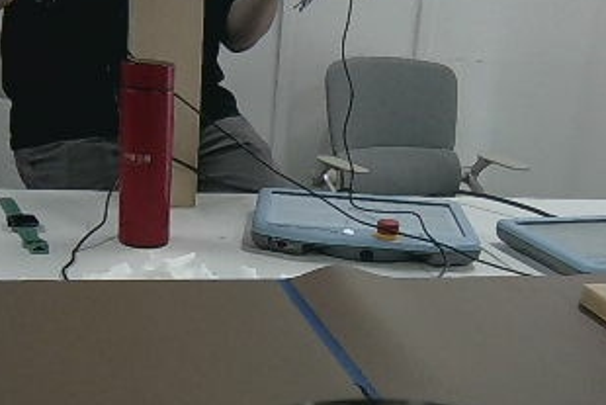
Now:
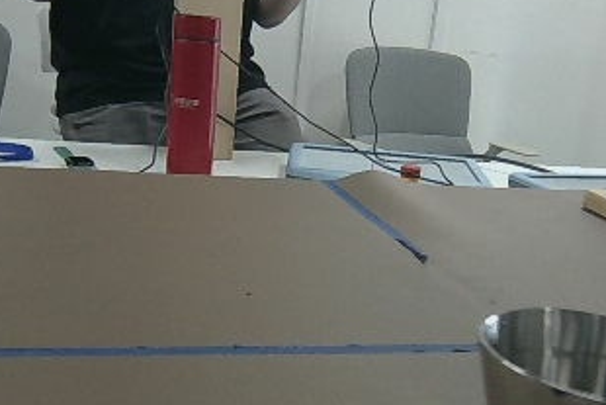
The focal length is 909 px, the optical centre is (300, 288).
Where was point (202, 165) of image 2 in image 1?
[156, 227]
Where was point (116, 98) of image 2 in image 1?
[73, 132]
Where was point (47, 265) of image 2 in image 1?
out of view
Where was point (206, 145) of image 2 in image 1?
[161, 203]
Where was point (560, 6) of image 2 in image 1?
[549, 9]
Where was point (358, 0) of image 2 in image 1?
[338, 8]
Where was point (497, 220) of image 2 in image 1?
[480, 336]
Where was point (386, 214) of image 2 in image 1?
[348, 336]
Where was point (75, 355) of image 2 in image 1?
out of view
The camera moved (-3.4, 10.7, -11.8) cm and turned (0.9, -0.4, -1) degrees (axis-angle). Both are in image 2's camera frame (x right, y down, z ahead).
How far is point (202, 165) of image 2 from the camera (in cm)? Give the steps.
Match in image 1: (156, 227)
Lens distortion: small
Corrected for the turn = (156, 227) rotated by (-0.9, 0.4, 1) degrees = (164, 239)
Shift in y = 239 - 165 = 74 px
Pixels from centre = 239 - 288 = -49 px
Depth = (focal length × move down - pixels from centre × move ahead) / shift = (909 × 10.7 - (-49) × (-11.8)) / 74 = (9726.3 - 578.2) / 74 = 9148.1 / 74 = 123.6 cm
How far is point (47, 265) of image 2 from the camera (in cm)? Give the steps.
Match in image 1: out of view, so can't triangulate
Depth ≈ 55.1 cm
